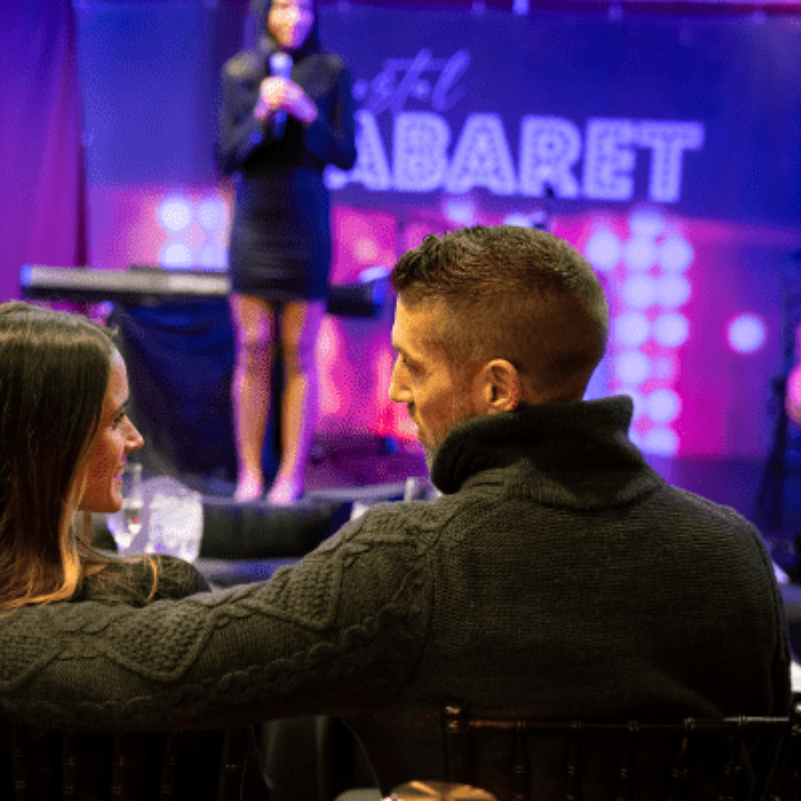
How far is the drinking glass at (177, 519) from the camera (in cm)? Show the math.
Edge pixels: (172, 478), (174, 556)
Physical span ≈ 13.2 cm
Apparent span = sqrt((174 - 172)^2 + (556 - 478)^2) = 78 px
Focal length ≈ 990 px
Depth = focal length * physical span / apparent span = 990 * 13.2 / 78 = 167.5 cm
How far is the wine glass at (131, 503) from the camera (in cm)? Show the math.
Edge pixels: (129, 462), (122, 554)
Physical span ≈ 15.2 cm
Apparent span = sqrt((129 - 122)^2 + (554 - 462)^2) = 92 px
Depth = focal length * physical span / apparent span = 990 * 15.2 / 92 = 163.6 cm
